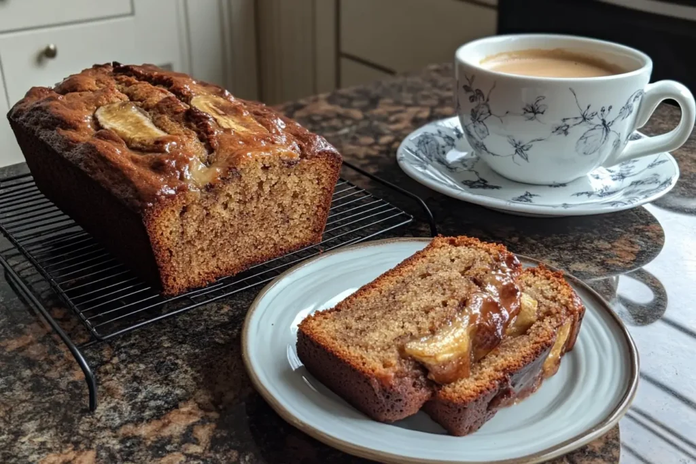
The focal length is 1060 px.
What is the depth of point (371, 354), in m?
0.440
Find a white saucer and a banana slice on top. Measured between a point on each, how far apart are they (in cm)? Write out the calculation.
White saucer: pixel (508, 195), depth ≈ 58.9 cm
Banana slice on top: pixel (227, 113), depth ≈ 56.4 cm
Gap across the image ≈ 15.9 cm
Depth gap = 58.9 - 56.4 = 2.5 cm
Total distance = sqrt(gap across the image^2 + depth gap^2) = sqrt(15.9^2 + 2.5^2) = 16.1 cm
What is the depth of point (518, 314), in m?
0.460
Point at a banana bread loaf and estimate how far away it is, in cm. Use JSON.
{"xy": [175, 171], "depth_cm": 50.4}
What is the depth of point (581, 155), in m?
0.584
